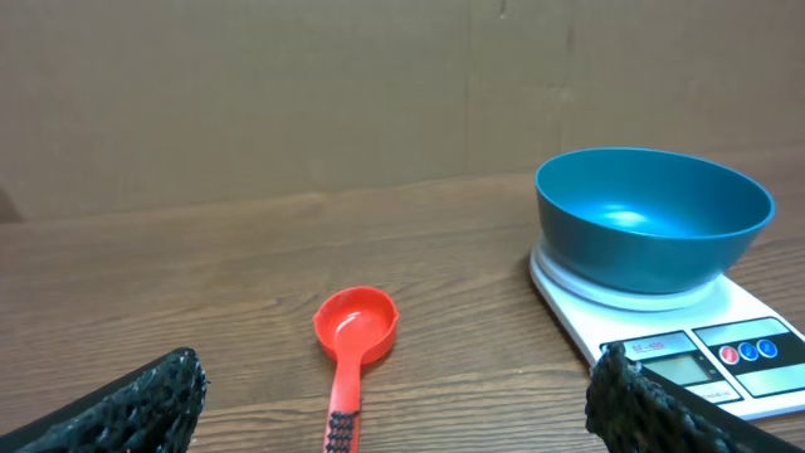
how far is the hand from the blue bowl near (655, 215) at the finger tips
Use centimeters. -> 38.2
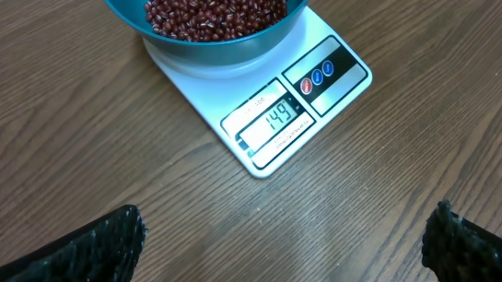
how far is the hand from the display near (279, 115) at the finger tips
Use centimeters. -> 17.7
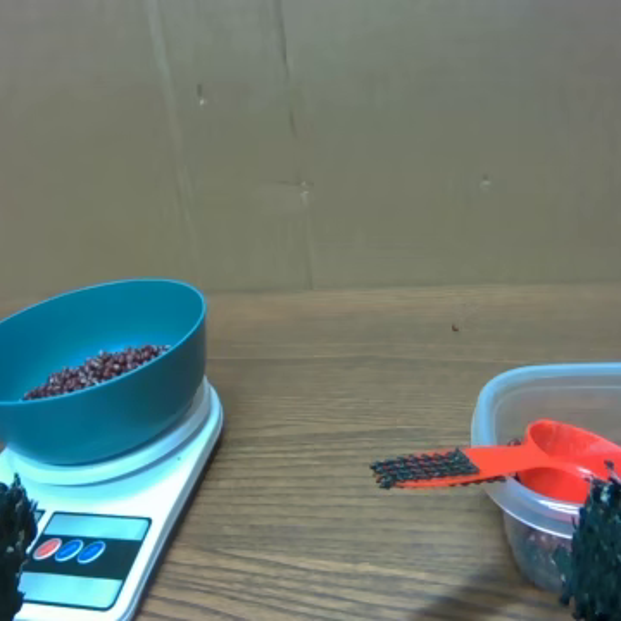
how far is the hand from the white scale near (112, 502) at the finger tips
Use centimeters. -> 28.6
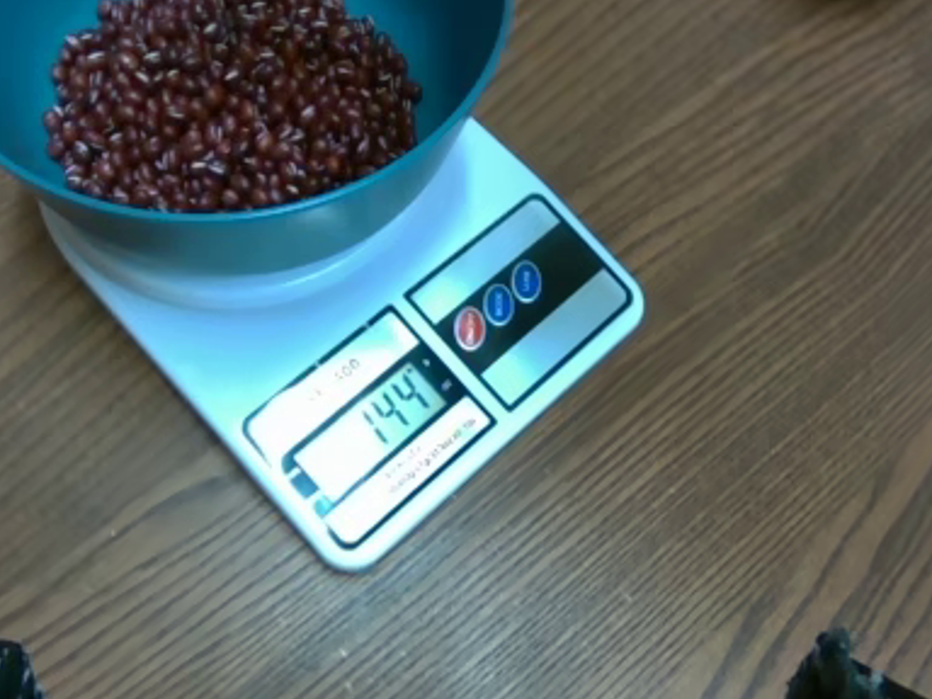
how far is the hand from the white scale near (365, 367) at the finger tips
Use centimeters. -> 18.3
